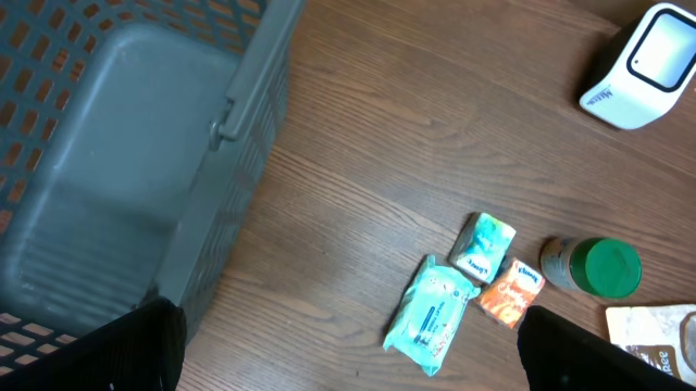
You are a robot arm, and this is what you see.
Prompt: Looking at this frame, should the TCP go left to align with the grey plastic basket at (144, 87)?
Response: yes

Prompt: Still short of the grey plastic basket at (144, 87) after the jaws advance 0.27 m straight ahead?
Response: yes

